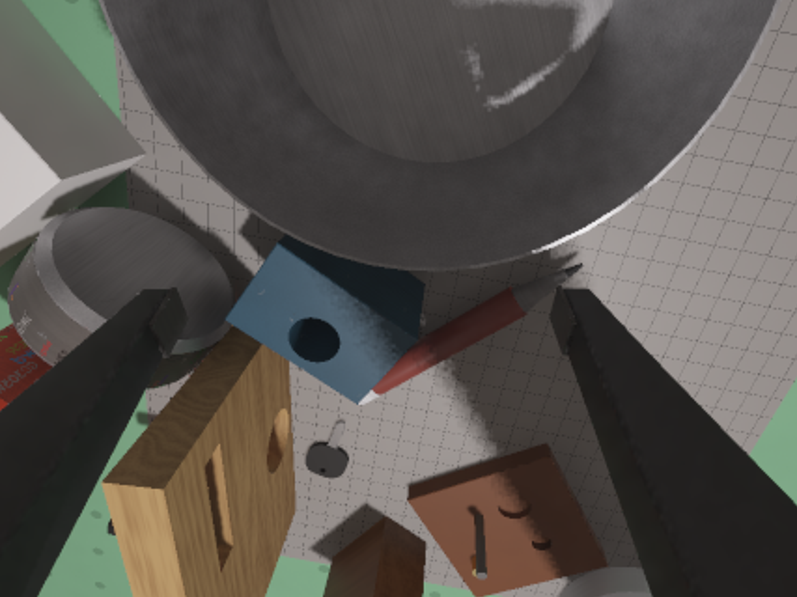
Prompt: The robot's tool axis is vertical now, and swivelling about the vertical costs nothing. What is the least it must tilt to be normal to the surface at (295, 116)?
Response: 67°

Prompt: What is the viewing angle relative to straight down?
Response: 28°

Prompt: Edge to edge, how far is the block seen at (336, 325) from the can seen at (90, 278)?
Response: 1.2 centimeters

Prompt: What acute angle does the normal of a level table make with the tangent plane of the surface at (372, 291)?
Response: 0°

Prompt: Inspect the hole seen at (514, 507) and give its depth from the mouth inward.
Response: 0.4 centimeters

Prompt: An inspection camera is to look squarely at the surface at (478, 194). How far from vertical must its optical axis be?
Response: 72°

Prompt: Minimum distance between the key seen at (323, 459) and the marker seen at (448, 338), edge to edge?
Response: 2.8 centimeters

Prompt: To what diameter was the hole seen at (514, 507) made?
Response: 2.1 centimeters

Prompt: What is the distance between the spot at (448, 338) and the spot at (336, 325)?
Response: 6.9 centimeters

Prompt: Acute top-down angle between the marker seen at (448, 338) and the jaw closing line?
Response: 36°

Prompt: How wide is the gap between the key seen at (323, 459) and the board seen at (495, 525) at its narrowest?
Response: 4.3 centimeters

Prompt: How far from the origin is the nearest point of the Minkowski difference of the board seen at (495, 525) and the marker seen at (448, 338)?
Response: 7.8 centimeters

